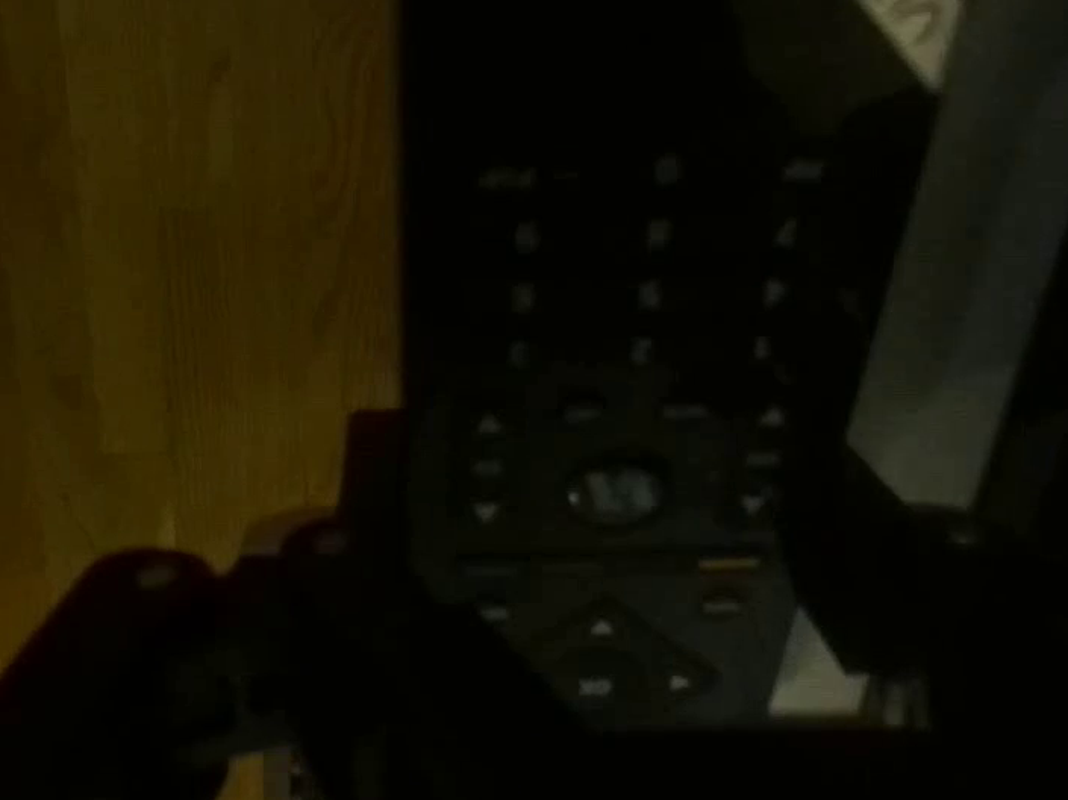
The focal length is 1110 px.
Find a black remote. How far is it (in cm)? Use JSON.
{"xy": [670, 109], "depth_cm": 12.3}
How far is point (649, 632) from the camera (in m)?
0.163
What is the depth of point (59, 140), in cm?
77.4
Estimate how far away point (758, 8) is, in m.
0.118
